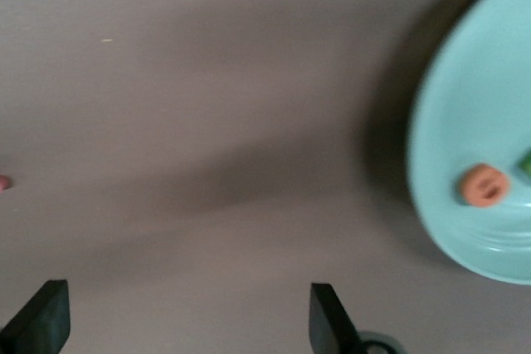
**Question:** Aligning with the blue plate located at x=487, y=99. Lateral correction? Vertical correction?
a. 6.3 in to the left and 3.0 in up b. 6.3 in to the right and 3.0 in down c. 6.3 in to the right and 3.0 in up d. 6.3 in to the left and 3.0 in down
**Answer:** c. 6.3 in to the right and 3.0 in up

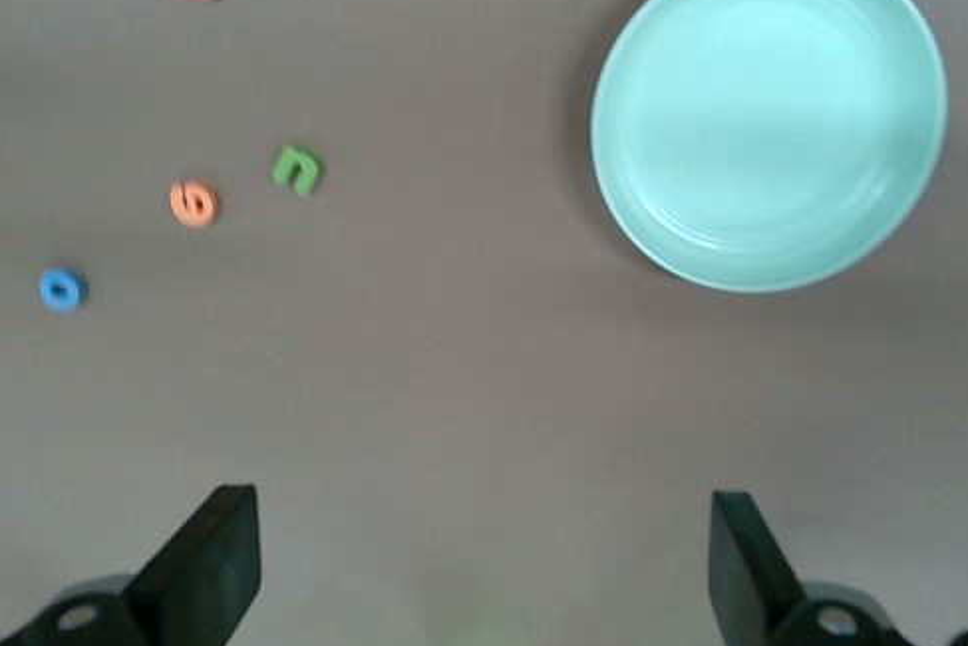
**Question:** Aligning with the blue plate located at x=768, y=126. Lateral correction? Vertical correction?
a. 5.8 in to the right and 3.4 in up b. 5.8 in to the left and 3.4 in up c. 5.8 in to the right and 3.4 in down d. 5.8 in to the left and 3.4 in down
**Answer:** a. 5.8 in to the right and 3.4 in up

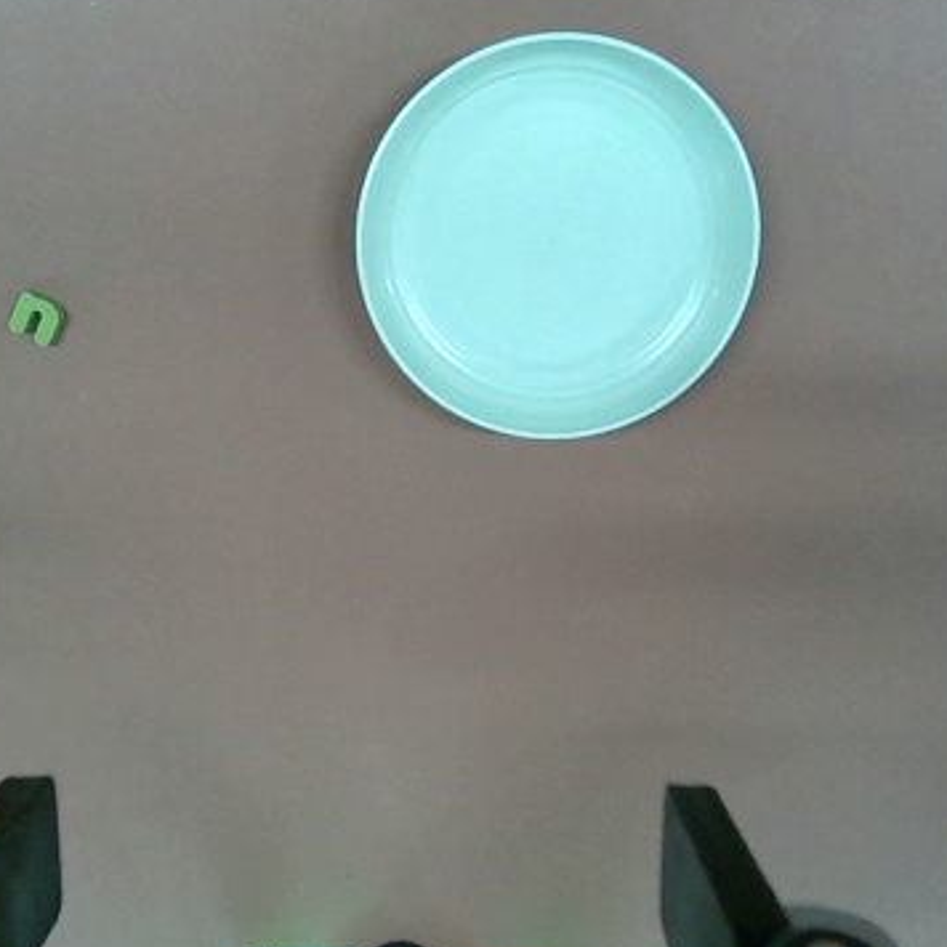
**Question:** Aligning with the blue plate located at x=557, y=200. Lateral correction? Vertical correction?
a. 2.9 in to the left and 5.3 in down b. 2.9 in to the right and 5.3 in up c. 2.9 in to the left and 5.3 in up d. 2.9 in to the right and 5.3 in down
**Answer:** b. 2.9 in to the right and 5.3 in up

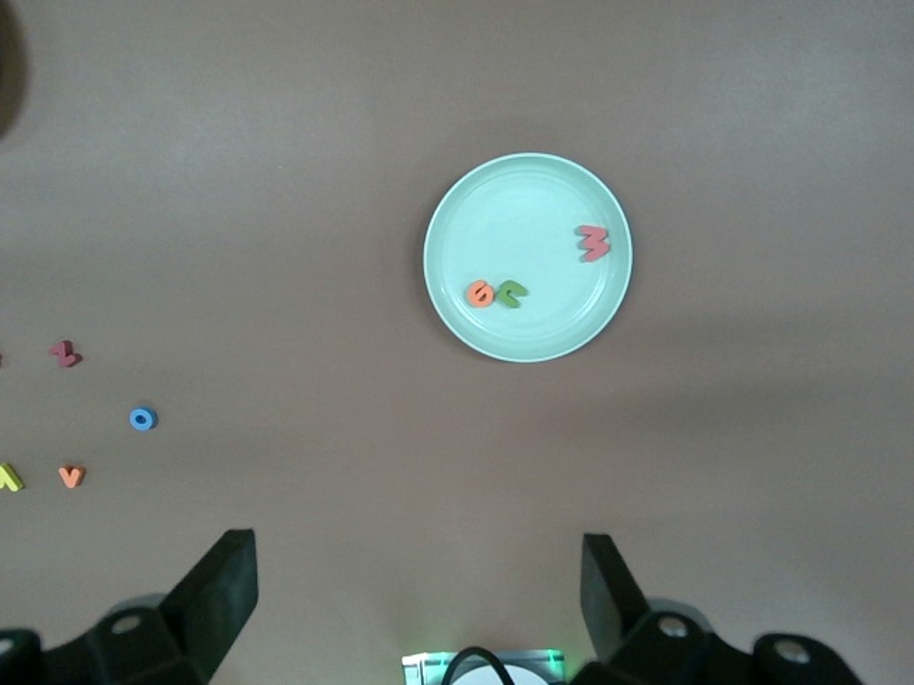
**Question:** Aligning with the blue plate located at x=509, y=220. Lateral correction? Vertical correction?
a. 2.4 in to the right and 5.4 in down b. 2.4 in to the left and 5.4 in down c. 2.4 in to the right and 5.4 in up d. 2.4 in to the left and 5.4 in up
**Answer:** c. 2.4 in to the right and 5.4 in up

